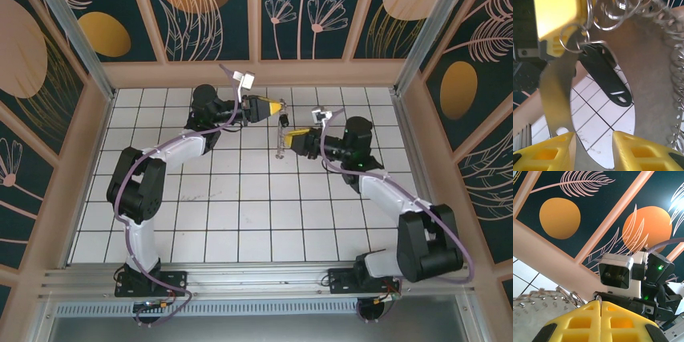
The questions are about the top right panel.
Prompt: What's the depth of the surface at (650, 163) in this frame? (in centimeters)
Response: 5.8

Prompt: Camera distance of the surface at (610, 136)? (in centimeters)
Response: 39.4

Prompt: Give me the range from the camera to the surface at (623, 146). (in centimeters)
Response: 6.9

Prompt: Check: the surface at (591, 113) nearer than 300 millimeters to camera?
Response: no

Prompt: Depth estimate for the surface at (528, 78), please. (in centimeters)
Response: 23.4

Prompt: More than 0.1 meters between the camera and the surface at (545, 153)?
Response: no

